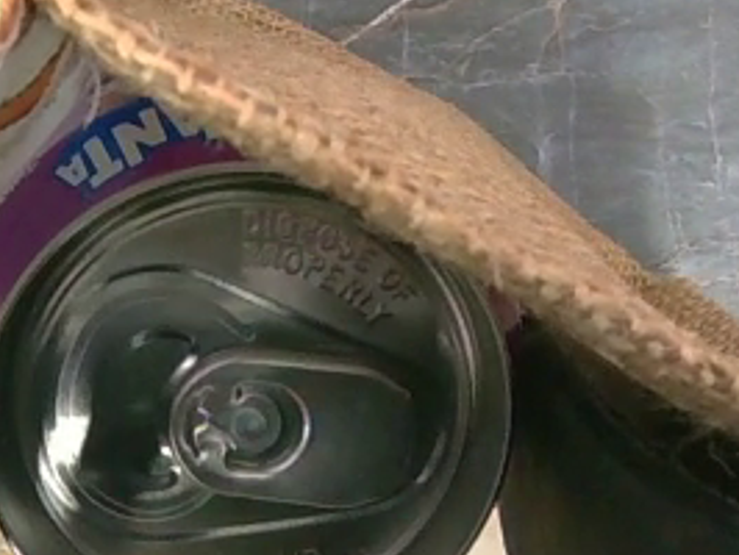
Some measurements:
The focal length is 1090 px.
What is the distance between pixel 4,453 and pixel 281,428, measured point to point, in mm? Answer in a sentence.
Measured in 3D, the distance from pixel 4,453 to pixel 281,428 is 30 millimeters.
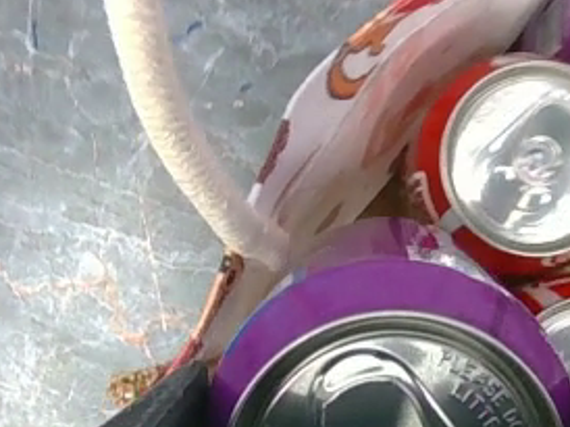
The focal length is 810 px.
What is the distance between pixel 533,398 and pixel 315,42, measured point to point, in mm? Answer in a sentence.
Measured in 3D, the distance from pixel 533,398 to pixel 315,42 is 245 millimeters.
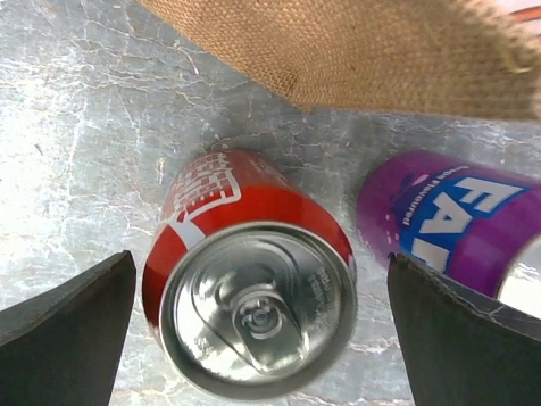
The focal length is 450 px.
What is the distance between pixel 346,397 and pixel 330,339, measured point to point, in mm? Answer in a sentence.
Measured in 3D, the distance from pixel 346,397 to pixel 330,339 is 165 millimeters.
